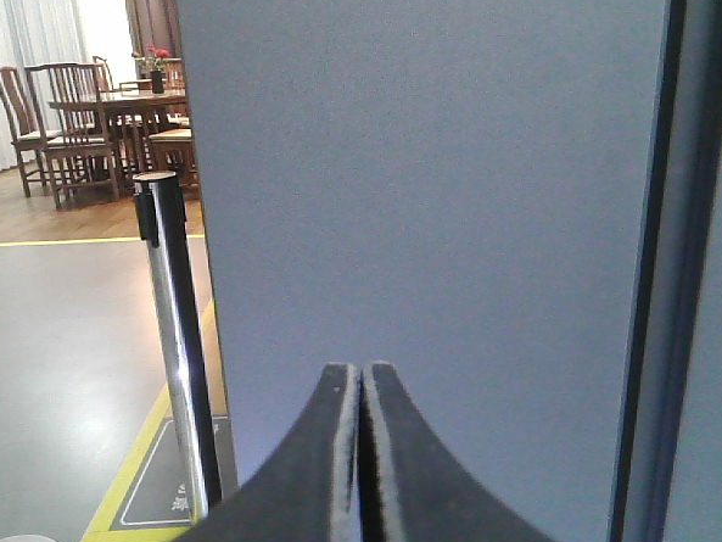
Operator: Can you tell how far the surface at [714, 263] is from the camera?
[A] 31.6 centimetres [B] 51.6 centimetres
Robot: [B] 51.6 centimetres
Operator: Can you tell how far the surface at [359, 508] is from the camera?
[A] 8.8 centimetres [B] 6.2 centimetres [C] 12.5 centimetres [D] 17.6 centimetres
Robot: [A] 8.8 centimetres
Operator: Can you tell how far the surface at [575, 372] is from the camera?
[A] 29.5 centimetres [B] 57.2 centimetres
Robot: [B] 57.2 centimetres
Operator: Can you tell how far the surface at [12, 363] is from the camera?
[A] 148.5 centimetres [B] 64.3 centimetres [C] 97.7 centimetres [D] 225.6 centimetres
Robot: [D] 225.6 centimetres
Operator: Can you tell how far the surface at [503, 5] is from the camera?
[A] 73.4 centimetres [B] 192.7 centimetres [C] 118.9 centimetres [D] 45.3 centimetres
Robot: [D] 45.3 centimetres
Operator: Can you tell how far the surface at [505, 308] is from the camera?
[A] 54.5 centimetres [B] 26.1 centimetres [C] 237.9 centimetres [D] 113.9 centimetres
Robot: [A] 54.5 centimetres
